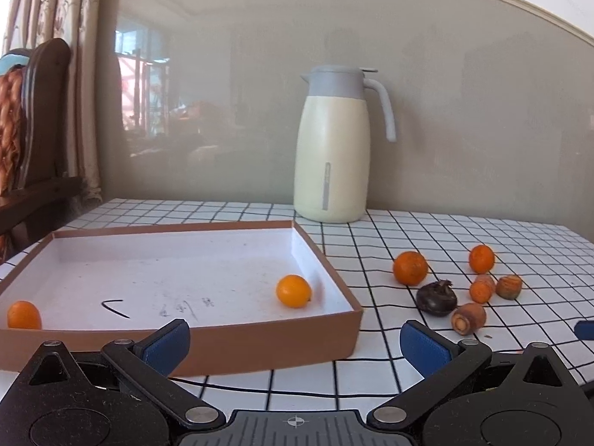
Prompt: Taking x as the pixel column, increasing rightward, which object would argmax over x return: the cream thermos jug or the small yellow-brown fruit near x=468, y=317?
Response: The small yellow-brown fruit

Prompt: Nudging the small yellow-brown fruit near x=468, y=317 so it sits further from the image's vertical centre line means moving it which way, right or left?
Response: Right

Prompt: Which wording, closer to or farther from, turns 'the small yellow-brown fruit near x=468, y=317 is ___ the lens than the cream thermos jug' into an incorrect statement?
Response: Farther from

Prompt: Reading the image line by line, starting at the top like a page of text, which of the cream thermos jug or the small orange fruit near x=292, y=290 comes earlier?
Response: The cream thermos jug

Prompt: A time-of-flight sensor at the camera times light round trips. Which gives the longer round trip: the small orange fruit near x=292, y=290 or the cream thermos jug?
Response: The cream thermos jug

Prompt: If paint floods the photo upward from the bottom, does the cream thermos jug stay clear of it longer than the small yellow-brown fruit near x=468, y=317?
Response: Yes

